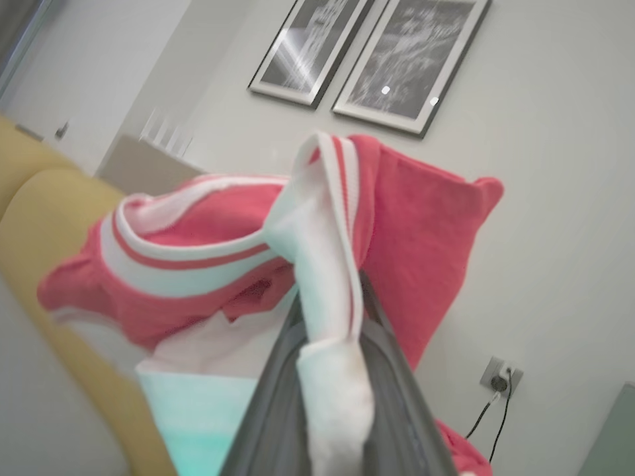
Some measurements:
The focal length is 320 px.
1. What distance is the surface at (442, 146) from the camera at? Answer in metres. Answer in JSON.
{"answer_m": 1.07}
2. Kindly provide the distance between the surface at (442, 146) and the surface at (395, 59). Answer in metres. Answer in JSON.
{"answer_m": 0.44}
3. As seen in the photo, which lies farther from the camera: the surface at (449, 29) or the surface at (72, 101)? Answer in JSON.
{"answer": "surface at (72, 101)"}
